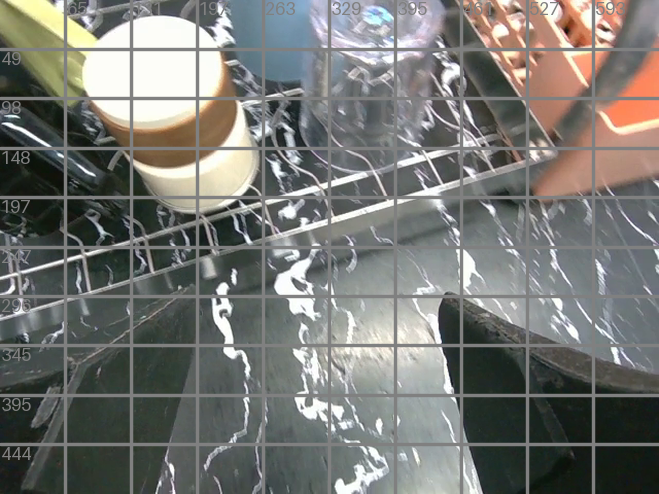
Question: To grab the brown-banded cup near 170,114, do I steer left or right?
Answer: Left.

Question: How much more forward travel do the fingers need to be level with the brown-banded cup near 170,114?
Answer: Around 0.082m.

